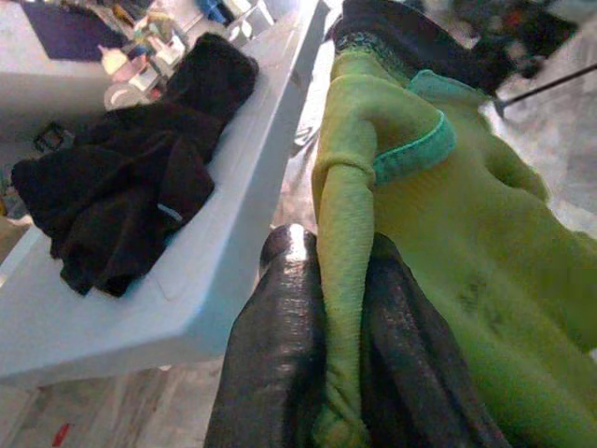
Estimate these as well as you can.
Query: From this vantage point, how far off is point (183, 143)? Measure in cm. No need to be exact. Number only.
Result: 45
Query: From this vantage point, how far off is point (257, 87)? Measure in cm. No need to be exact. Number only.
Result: 58
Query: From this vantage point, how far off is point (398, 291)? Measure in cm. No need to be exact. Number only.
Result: 6
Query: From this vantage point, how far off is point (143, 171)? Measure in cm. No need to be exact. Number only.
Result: 45
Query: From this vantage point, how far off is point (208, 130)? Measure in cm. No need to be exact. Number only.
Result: 51
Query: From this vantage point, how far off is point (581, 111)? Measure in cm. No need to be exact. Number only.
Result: 110
